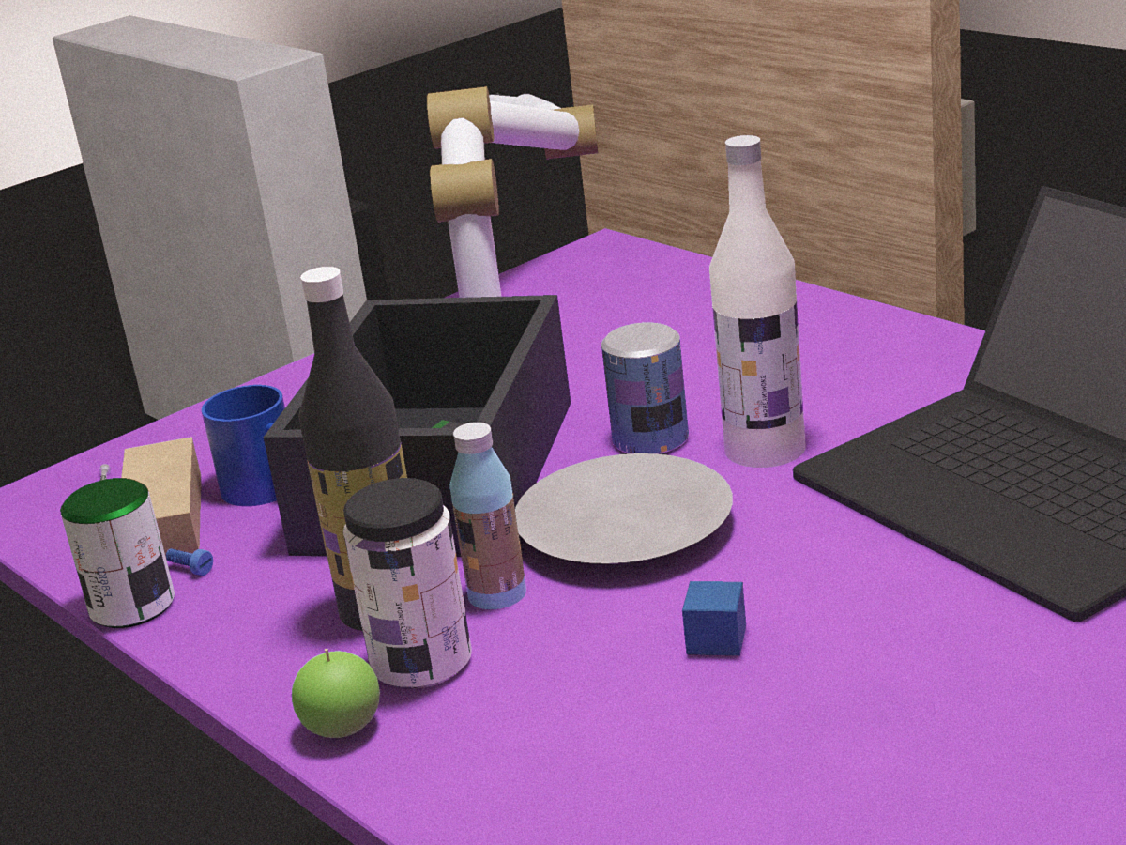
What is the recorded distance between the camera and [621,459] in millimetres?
1596

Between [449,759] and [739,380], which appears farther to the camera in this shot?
[739,380]

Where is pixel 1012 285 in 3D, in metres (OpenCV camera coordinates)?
(0.428, -0.130, 1.646)

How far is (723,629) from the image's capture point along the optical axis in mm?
1323

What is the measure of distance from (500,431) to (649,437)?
0.612ft

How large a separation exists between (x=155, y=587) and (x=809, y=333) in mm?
756

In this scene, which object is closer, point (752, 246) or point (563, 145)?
point (752, 246)

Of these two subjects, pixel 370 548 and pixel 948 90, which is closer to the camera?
pixel 370 548

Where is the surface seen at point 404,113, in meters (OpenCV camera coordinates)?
(-0.573, -1.120, 6.276)

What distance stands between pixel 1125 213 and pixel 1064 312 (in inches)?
4.06

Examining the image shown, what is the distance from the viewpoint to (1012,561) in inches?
54.50

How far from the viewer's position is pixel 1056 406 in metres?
1.584

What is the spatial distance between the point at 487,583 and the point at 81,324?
11.771ft

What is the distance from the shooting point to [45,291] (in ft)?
16.491

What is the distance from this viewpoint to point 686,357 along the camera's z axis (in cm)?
183.5

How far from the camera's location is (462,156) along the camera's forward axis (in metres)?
1.820

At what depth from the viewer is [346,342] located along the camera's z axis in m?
1.339
